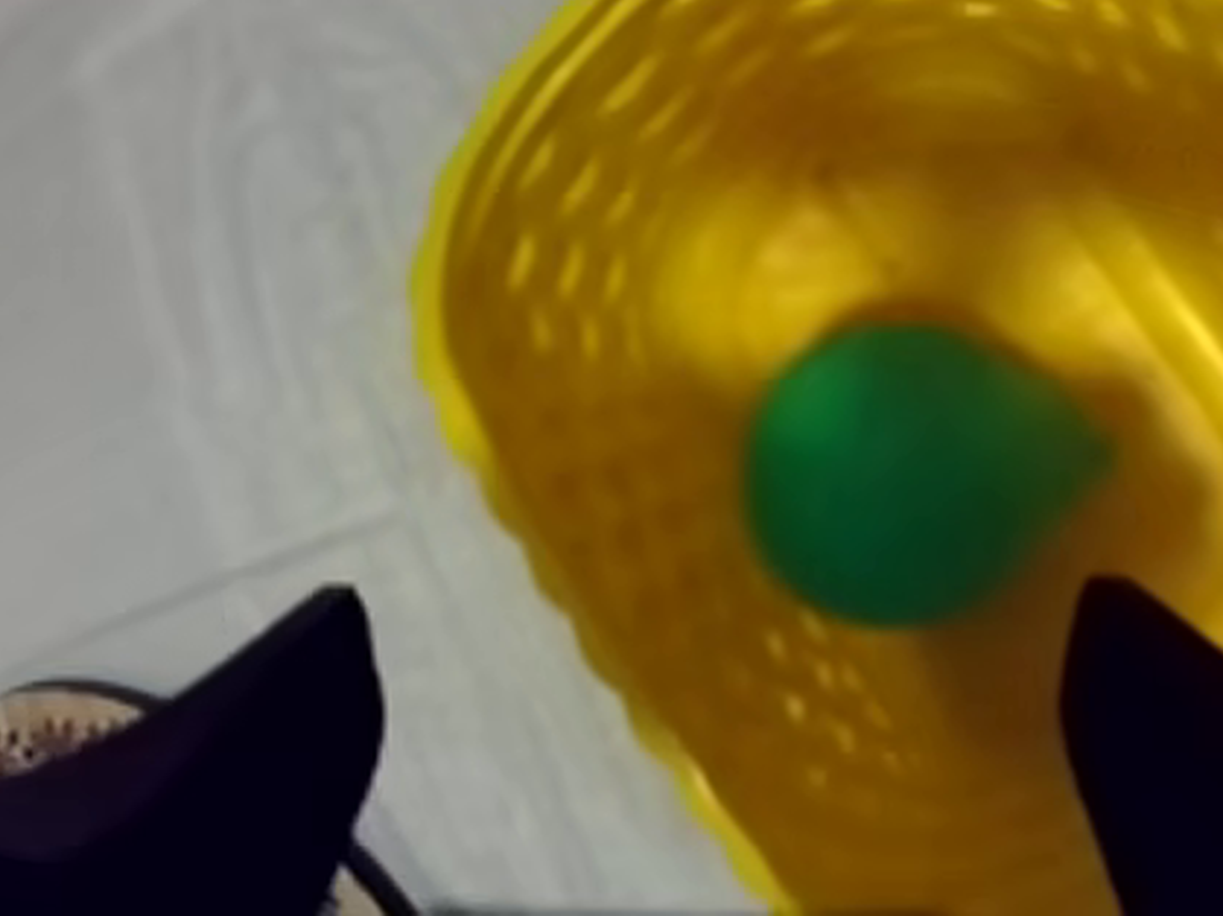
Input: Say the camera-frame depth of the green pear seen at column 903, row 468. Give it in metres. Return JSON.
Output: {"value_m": 0.284}
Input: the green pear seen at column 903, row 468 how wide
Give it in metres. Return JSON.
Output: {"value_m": 0.084}
